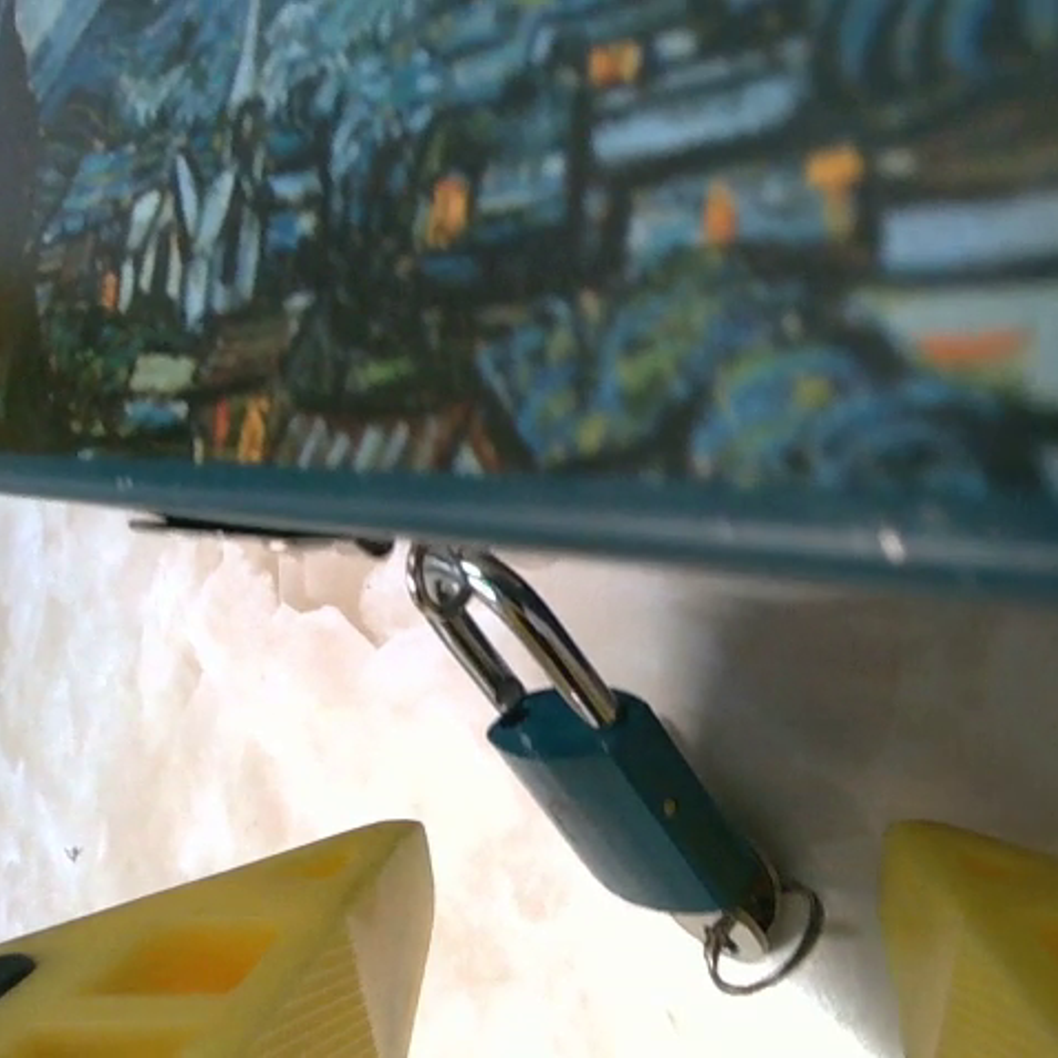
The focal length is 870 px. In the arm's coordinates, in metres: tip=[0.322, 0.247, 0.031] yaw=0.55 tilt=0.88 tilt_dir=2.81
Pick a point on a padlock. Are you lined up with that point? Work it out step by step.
Padlock: at (607, 789)
Where the gripper would land if lowered straight down: (656, 865)
Error right in the picture ≈ 0.002 m
Error up in the picture ≈ 0.008 m
Picture right, in the arm's axes = (cos(yaw), sin(yaw)) = (cos(0.55), sin(0.55)) = (0.853, 0.523)
Picture up, in the arm's axes = (-sin(yaw), cos(yaw)) = (-0.523, 0.853)
Move = error right × picture right + error up × picture up = 0.002 × (0.853, 0.523) + 0.008 × (-0.523, 0.853) = (-0.002, 0.008) m
Goal = tip + move = (0.322, 0.247) + (-0.002, 0.008) = (0.320, 0.255) m
Distance to move = √((-0.002)² + 0.008²) = 0.008 m
Lined up (within 0.02 m)? 0.008 < 0.02, so yes
